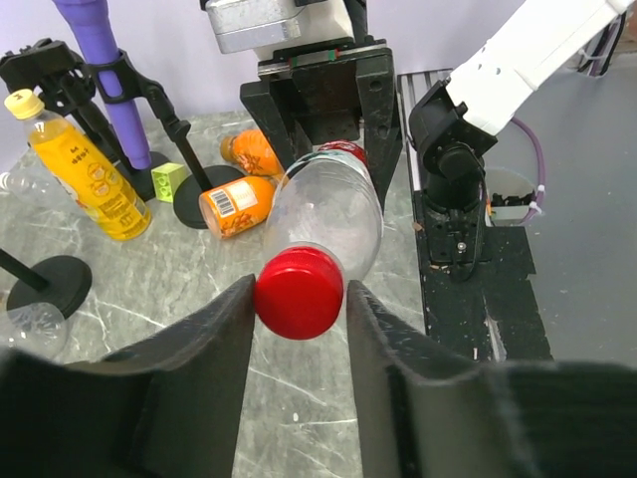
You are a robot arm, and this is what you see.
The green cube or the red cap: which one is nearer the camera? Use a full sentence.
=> Between the green cube and the red cap, the one more in the foreground is the red cap.
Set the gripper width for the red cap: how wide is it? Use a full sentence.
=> A grasp on the red cap requires a jaw opening of about 31 millimeters.
